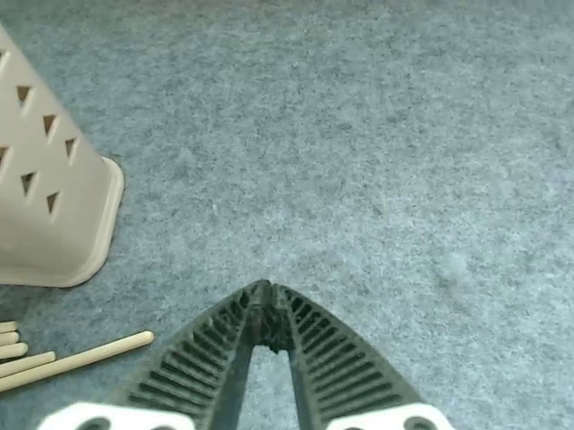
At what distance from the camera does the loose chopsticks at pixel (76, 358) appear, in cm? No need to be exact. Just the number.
18
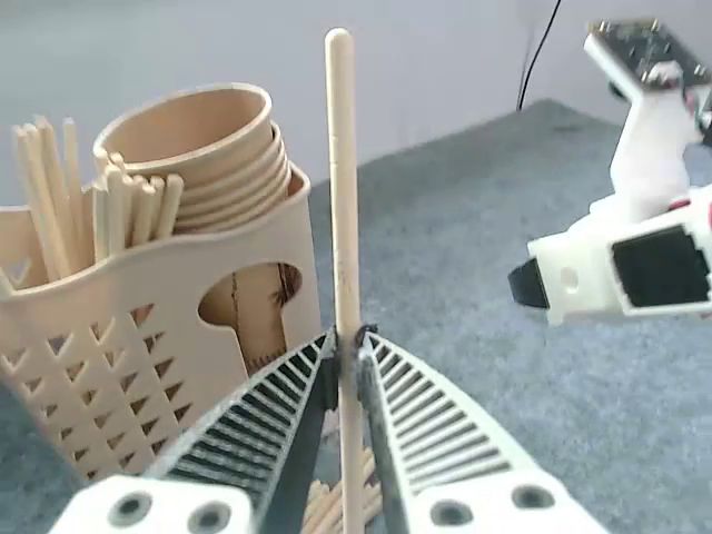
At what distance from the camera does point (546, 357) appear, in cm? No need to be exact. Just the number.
35
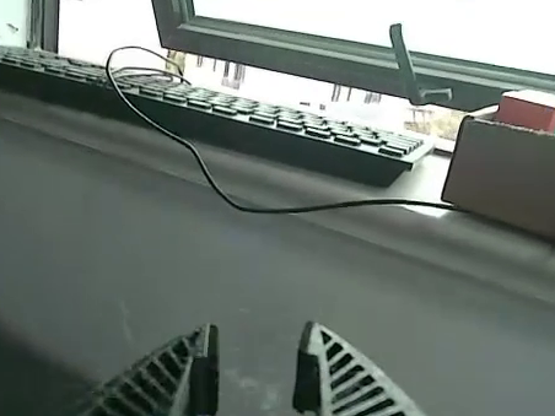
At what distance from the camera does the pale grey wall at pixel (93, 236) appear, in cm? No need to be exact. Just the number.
48
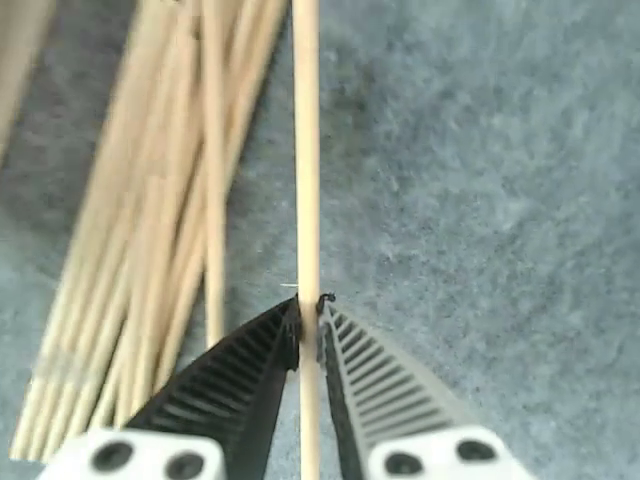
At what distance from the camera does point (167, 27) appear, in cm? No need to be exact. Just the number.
13
